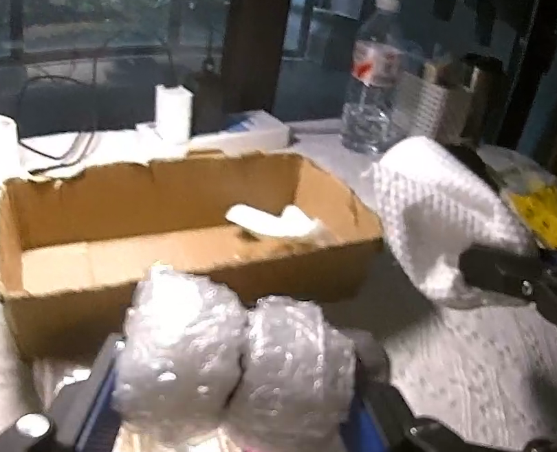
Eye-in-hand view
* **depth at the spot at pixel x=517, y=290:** 16.1 cm
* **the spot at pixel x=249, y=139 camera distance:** 51.5 cm
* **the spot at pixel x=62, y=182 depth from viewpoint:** 28.6 cm
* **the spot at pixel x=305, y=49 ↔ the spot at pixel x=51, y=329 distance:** 65.9 cm
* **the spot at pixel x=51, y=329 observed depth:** 20.7 cm
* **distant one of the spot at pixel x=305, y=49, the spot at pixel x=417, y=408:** the spot at pixel x=305, y=49
